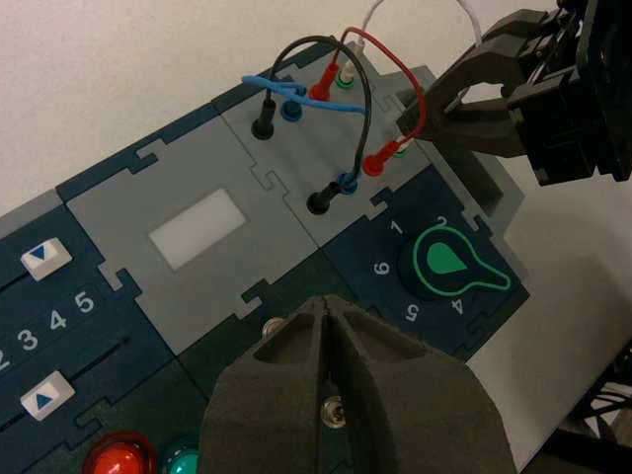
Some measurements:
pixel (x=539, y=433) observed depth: 35.9 cm.
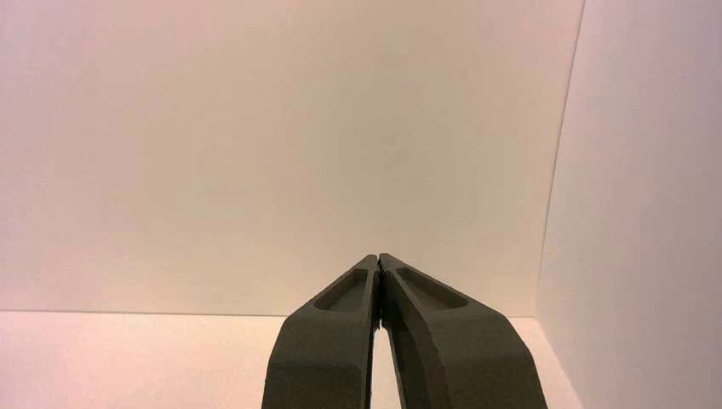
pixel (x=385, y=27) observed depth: 52.1 cm.
